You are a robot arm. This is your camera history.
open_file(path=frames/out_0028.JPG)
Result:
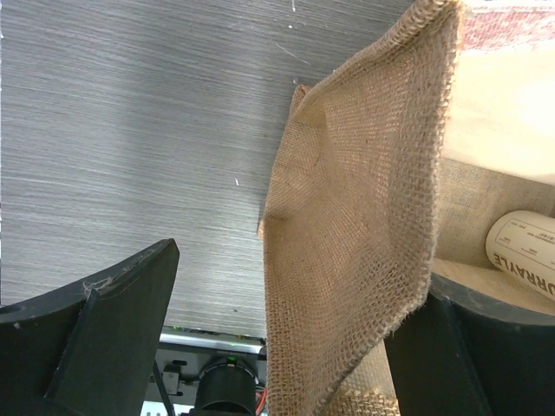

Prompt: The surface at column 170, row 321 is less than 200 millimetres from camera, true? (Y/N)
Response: N

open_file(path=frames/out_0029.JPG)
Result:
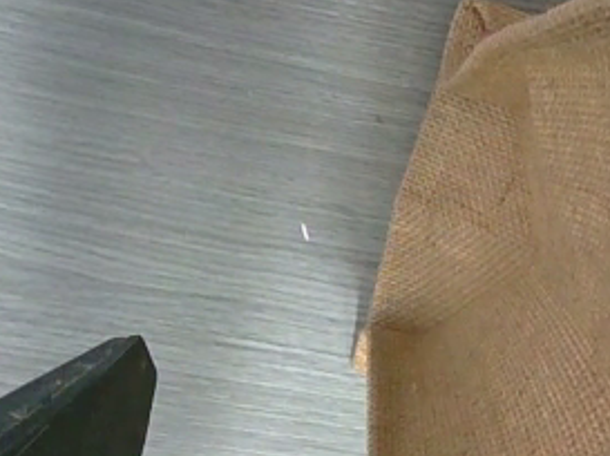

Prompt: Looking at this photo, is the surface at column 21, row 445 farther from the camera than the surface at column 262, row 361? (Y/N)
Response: N

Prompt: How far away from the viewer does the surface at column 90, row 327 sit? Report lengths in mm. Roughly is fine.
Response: 359 millimetres

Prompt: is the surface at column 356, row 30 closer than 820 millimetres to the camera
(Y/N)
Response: Y

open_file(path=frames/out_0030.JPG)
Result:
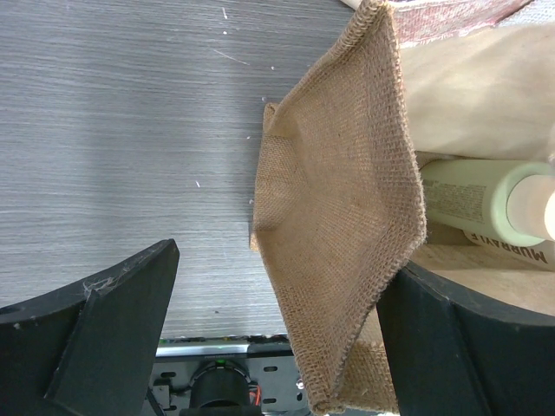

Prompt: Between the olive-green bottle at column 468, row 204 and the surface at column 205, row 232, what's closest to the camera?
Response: The olive-green bottle at column 468, row 204

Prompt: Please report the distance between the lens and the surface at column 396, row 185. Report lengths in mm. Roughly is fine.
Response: 117 millimetres

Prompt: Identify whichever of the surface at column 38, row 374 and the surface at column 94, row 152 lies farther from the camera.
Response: The surface at column 94, row 152

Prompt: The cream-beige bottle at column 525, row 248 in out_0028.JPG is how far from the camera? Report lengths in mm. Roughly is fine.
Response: 311 millimetres

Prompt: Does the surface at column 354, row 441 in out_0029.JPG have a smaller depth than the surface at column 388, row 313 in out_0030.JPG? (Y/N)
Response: N

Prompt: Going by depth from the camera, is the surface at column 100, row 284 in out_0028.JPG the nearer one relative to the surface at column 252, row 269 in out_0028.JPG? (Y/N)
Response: Y

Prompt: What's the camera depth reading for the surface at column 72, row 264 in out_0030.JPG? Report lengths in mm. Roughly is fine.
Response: 340 millimetres

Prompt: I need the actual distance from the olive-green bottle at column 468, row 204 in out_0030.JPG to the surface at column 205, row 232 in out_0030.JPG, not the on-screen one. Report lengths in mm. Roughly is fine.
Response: 250 millimetres

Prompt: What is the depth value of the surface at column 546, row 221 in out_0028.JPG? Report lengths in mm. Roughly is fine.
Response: 318 millimetres

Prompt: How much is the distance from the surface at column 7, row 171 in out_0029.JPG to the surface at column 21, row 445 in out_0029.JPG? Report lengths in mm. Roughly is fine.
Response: 261 millimetres

